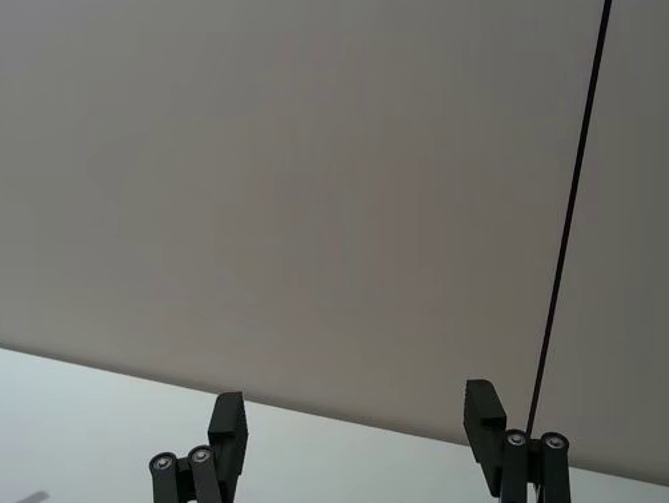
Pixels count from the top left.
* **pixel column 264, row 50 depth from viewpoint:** 39.4 centimetres.
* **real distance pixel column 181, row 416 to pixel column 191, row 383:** 6.6 centimetres.
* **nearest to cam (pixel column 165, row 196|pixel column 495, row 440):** Pixel column 495, row 440.
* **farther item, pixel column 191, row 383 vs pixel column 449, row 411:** Pixel column 191, row 383.
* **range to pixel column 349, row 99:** 38.3 centimetres.
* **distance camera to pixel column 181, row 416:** 46.2 centimetres.
